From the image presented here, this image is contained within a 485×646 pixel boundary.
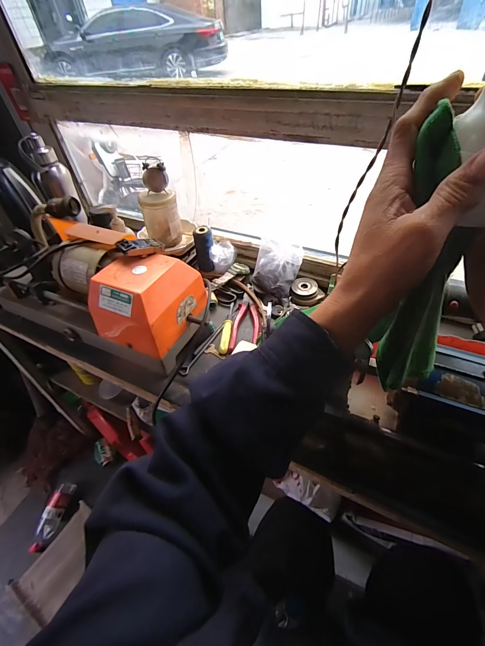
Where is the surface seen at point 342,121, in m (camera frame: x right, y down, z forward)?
(0.151, -0.305, 0.466)

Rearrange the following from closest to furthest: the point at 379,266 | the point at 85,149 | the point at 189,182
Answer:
the point at 379,266 < the point at 189,182 < the point at 85,149

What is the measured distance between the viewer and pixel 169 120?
57.9 centimetres

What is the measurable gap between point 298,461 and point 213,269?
1.468ft

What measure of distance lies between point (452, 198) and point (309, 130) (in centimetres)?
38.9

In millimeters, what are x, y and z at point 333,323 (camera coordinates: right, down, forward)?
(69, 0, 234)

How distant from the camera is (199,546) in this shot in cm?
22.8

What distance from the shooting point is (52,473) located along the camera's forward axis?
108.5 cm

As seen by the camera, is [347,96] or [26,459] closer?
[347,96]

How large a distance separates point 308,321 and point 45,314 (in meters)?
0.581

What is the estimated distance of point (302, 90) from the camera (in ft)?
1.547

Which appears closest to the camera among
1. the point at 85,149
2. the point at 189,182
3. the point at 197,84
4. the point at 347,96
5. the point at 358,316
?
the point at 358,316

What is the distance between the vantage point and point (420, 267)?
0.199 metres

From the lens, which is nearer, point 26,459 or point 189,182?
point 189,182

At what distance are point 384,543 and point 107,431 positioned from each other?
0.866m

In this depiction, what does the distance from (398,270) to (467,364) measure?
219 millimetres

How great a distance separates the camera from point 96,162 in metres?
2.015

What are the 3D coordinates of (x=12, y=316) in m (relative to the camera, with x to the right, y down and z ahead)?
(-0.511, -0.014, 0.688)

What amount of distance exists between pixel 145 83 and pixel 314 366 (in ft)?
2.009

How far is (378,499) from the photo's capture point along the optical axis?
412 millimetres

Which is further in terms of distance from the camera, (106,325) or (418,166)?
(106,325)

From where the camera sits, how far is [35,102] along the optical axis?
683 mm

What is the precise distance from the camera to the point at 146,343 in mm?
500
